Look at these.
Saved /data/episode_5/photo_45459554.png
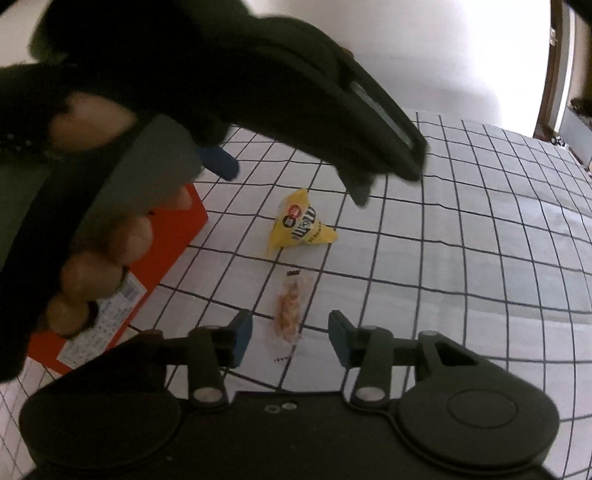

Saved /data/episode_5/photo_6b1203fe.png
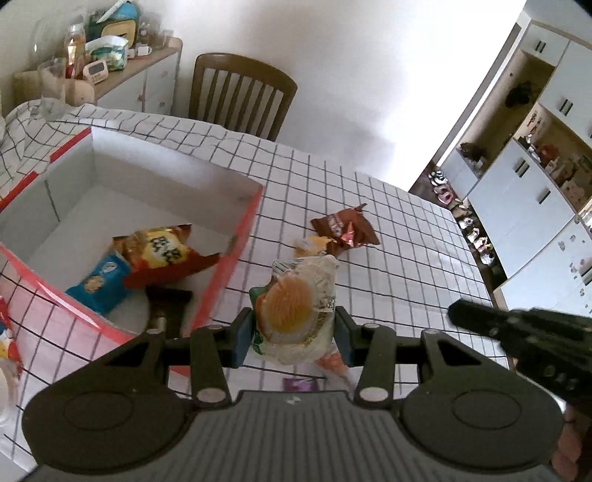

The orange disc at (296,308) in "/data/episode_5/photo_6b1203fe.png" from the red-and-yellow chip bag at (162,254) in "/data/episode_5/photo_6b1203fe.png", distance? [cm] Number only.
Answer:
18.4
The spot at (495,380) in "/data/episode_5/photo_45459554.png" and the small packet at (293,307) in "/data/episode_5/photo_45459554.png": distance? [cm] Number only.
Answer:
14.6
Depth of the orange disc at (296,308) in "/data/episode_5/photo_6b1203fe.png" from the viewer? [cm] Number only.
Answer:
12.5
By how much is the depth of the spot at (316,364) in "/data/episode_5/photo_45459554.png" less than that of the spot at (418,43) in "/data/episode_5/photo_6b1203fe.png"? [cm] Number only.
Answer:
63.9
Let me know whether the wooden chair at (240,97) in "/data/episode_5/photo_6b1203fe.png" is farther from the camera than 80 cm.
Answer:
Yep
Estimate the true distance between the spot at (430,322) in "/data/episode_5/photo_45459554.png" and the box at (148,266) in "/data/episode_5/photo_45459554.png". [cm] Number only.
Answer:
21.9
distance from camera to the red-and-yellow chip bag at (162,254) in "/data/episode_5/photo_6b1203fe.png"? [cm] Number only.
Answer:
25.3
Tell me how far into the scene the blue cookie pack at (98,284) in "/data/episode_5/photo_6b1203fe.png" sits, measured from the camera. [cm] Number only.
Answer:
23.1
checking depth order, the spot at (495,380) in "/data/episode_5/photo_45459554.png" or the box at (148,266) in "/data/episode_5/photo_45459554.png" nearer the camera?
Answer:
spot at (495,380) in "/data/episode_5/photo_45459554.png"
